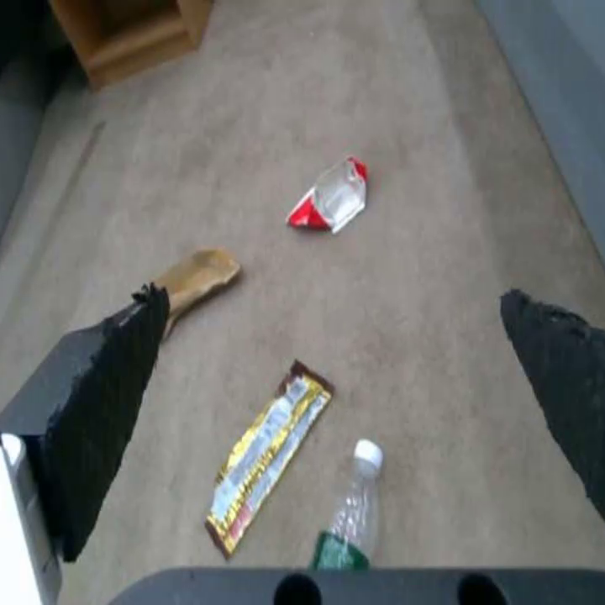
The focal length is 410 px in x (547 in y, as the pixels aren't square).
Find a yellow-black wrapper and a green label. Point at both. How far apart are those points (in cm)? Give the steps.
Yellow-black wrapper: pixel (269, 457), depth ≈ 53.1 cm
Green label: pixel (341, 554), depth ≈ 39.9 cm
Gap in the image plane ≈ 8.8 cm
Depth gap = 53.1 − 39.9 = 13.2 cm
Distance = √(gap in the image plane² + depth gap²) = √(8.8² + 13.2²) = 15.9 cm
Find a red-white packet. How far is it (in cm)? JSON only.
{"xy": [329, 197], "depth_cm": 72.0}
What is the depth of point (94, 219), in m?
0.974
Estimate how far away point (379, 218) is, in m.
0.701
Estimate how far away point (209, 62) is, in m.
1.247
